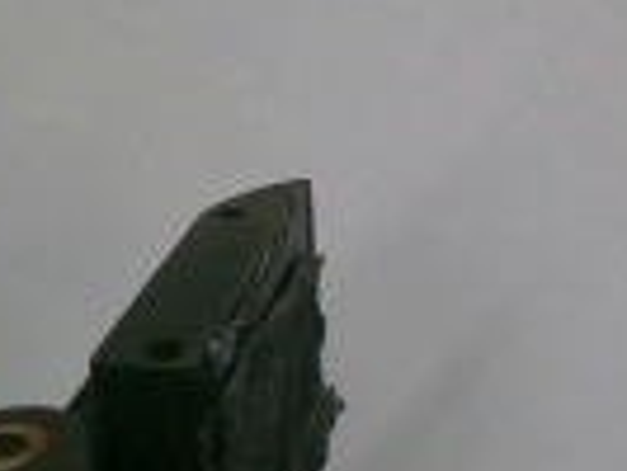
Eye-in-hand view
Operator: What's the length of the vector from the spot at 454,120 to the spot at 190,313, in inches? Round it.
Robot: 5in
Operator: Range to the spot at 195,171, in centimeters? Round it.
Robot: 18cm.
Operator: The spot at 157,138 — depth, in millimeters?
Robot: 178mm.
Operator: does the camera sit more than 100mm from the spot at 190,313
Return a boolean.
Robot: false
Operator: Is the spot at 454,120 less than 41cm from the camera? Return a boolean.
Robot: true
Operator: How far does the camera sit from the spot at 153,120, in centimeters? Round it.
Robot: Close to 18cm.
